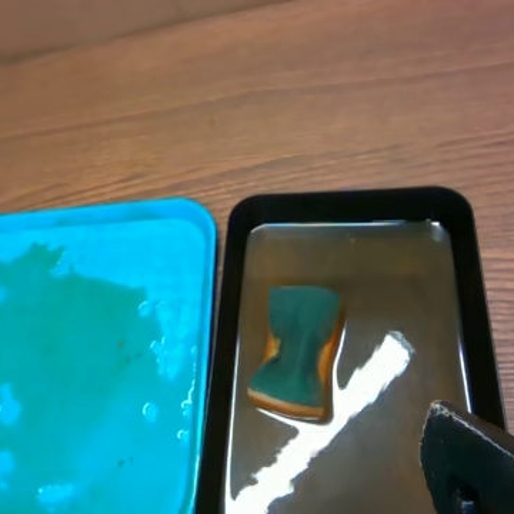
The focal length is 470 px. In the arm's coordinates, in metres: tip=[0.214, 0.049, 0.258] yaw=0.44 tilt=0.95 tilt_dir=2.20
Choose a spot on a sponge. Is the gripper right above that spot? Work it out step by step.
Sponge: at (291, 379)
Going straight down, the gripper lands at: (296, 483)
Error right in the picture ≈ 0.006 m
Error up in the picture ≈ 0.066 m
Picture right, in the arm's axes = (cos(yaw), sin(yaw)) = (cos(0.44), sin(0.44)) = (0.905, 0.426)
Picture up, in the arm's axes = (-sin(yaw), cos(yaw)) = (-0.426, 0.905)
Move = error right * picture right + error up * picture up = 0.006 * (0.905, 0.426) + 0.066 * (-0.426, 0.905) = (-0.023, 0.062) m
Goal = tip + move = (0.214, 0.049) + (-0.023, 0.062) = (0.191, 0.111) m
Distance to move = sqrt((-0.023)^2 + 0.062^2) = 0.066 m
Lined up (within 0.02 m)? 0.066 >= 0.02, so no
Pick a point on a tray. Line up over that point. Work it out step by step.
Tray: at (32, 313)
Going straight down, the gripper lands at: (296, 483)
Error right in the picture ≈ -0.242 m
Error up in the picture ≈ 0.151 m
Picture right, in the arm's axes = (cos(yaw), sin(yaw)) = (cos(0.44), sin(0.44)) = (0.905, 0.426)
Picture up, in the arm's axes = (-sin(yaw), cos(yaw)) = (-0.426, 0.905)
Move = error right * picture right + error up * picture up = -0.242 * (0.905, 0.426) + 0.151 * (-0.426, 0.905) = (-0.283, 0.034) m
Goal = tip + move = (0.214, 0.049) + (-0.283, 0.034) = (-0.069, 0.083) m
Distance to move = sqrt((-0.283)^2 + 0.034^2) = 0.285 m
Lined up already (within 0.02 m)? 0.285 >= 0.02, so no
